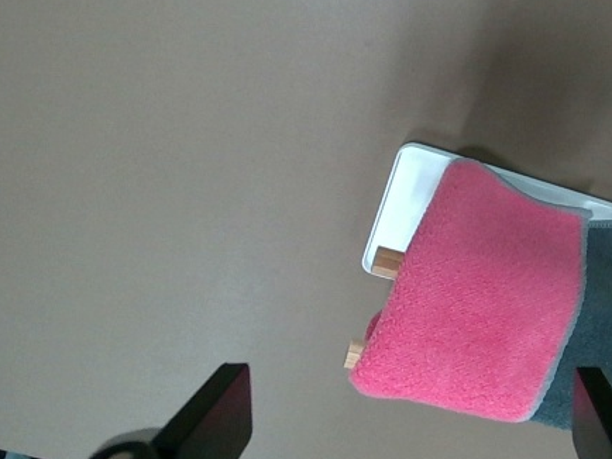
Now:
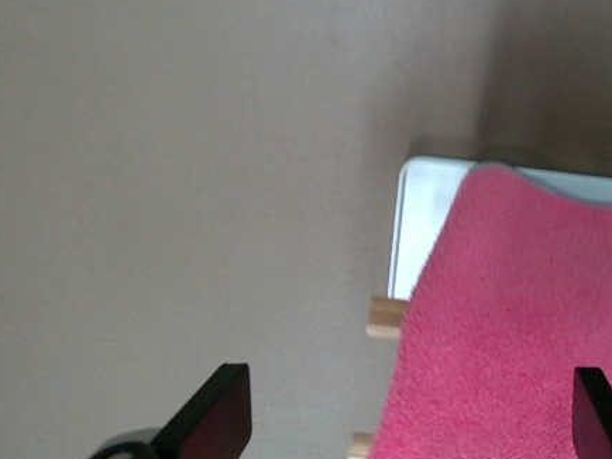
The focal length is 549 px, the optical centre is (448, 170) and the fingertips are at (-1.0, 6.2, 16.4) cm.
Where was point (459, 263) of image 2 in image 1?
[442, 232]
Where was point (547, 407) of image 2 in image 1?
[488, 338]
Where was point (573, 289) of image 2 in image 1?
[517, 262]
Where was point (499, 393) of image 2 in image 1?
[458, 324]
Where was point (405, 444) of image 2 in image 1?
[391, 348]
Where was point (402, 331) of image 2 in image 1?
[399, 273]
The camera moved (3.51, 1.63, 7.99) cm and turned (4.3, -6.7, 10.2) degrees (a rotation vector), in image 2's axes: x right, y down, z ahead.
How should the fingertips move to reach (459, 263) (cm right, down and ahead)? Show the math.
In image 1: (442, 232)
Lens distortion: small
Corrected for the turn = (442, 232) rotated by (-4.3, 6.7, -10.2) degrees = (521, 269)
Disparity in x = 521 - 459 = 62 px
Pixels from centre = 521 - 448 = 73 px
Depth = (focal length * move right - pixels from centre * move ahead) / disparity = (549 * 3.51 - 73 * 7.99) / 62 = (1926.99 - 583.27) / 62 = 1343.72 / 62 = 21.7 cm
Right of the camera = (x - centre x) * depth / focal length = (459 - 448) * 21.7 / 549 = 0.4 cm
Down from the camera = (y - centre y) * depth / focal length = (263 - 170) * 21.7 / 549 = 3.7 cm
From the fingertips = (right, down, depth) - fingertips = (0.4, 3.7, 21.7) - (-1.0, 6.2, 16.4) = (1.4, -2.5, 5.3) cm
Between the fingers? no
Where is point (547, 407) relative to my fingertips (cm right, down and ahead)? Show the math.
In image 1: (488, 338)
Lens distortion: small
Corrected for the turn = (488, 338) rotated by (-4.3, 6.7, -10.2) degrees = (589, 372)
Disparity in x = 589 - 547 = 42 px
Pixels from centre = 589 - 448 = 141 px
Depth = (focal length * move right - pixels from centre * move ahead) / disparity = (549 * 3.51 - 141 * 7.99) / 42 = (1926.99 - 1126.59) / 42 = 800.4 / 42 = 19.1 cm
Right of the camera = (x - centre x) * depth / focal length = (547 - 448) * 19.1 / 549 = 3.4 cm
Down from the camera = (y - centre y) * depth / focal length = (407 - 170) * 19.1 / 549 = 8.2 cm
From the fingertips = (right, down, depth) - fingertips = (3.4, 8.2, 19.1) - (-1.0, 6.2, 16.4) = (4.4, 2.0, 2.7) cm
Between the fingers? no
